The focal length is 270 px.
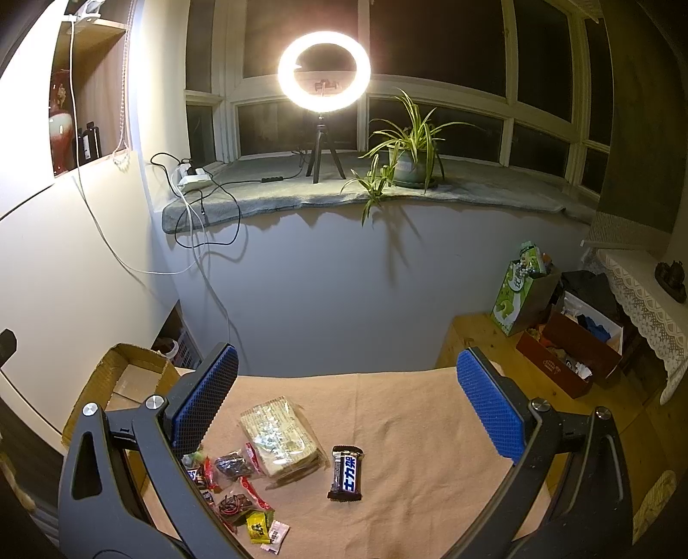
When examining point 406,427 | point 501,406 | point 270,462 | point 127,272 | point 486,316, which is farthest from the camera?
point 486,316

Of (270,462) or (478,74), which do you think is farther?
(478,74)

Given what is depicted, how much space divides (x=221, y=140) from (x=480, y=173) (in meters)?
1.257

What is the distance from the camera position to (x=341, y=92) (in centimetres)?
63.1

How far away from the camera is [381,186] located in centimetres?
59.2

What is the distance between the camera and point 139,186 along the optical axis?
0.544 metres

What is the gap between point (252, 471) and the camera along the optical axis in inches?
10.43

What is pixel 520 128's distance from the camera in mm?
1179

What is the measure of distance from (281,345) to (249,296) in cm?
23.1

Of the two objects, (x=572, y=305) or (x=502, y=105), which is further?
(x=502, y=105)

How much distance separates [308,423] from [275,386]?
89 mm

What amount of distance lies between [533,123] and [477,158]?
0.504m

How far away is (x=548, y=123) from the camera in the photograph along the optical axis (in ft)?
3.687

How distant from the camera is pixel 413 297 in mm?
816

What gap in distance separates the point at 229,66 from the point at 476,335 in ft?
5.349

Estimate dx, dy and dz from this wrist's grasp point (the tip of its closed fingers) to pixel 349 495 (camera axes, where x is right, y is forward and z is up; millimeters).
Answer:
(4, 111, -231)

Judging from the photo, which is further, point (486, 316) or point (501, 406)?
point (486, 316)

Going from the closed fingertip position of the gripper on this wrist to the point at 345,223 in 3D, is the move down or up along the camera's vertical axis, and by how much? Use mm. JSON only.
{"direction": "up", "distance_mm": 168}

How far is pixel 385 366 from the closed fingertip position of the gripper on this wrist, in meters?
0.930

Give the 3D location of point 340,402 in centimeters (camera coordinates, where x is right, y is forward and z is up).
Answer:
(-0.8, 37.4, -19.6)

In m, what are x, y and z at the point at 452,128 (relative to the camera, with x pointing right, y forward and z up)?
(0.588, 1.225, 0.806)

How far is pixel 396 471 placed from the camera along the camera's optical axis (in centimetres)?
27.6

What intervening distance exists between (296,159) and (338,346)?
32.46 inches

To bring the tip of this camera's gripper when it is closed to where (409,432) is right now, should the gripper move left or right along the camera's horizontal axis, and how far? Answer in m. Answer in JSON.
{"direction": "right", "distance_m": 0.090}

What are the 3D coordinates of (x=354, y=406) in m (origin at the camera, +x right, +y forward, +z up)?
(0.014, 0.367, -0.200)

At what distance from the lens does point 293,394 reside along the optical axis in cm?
38.7

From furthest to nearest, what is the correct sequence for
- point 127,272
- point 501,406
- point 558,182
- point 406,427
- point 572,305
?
point 558,182
point 572,305
point 127,272
point 406,427
point 501,406
